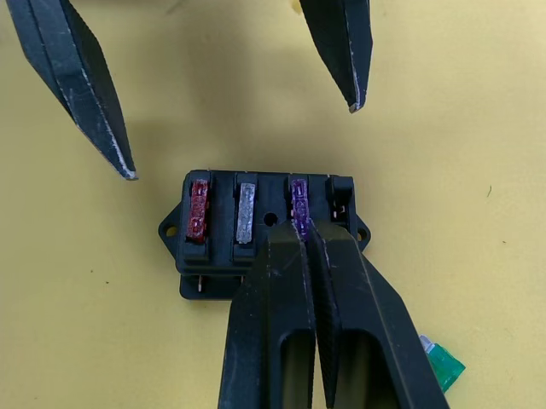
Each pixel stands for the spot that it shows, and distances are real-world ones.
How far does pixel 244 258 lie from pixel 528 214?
0.410 ft

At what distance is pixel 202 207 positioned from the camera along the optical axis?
0.365ft

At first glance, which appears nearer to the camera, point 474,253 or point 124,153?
point 124,153

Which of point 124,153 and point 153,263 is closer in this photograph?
point 124,153

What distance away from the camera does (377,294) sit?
6.7cm

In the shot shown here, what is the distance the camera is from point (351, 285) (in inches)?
2.62

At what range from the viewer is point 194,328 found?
122 mm

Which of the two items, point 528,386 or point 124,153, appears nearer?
point 124,153

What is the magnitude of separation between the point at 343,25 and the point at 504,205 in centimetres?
10.5

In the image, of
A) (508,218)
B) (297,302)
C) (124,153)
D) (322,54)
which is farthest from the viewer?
(508,218)

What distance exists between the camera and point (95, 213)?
0.426 ft

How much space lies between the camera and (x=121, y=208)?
0.131m

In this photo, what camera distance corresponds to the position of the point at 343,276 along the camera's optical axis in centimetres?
6.8

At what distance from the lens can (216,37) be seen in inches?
6.19

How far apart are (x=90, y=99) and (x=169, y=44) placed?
8.1cm

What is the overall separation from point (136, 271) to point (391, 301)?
0.096 m

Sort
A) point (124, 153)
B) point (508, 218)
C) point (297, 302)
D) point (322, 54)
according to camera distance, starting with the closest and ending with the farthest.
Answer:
1. point (297, 302)
2. point (124, 153)
3. point (322, 54)
4. point (508, 218)

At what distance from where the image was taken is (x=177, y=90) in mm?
147

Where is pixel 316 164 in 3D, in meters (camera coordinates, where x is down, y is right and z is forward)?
(-0.016, 0.018, 0.143)

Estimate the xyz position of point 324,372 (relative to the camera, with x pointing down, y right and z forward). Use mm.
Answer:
(35, 10, 69)

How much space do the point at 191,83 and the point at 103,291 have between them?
94 millimetres

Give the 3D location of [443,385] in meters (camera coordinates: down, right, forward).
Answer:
(0.064, 0.059, 0.114)
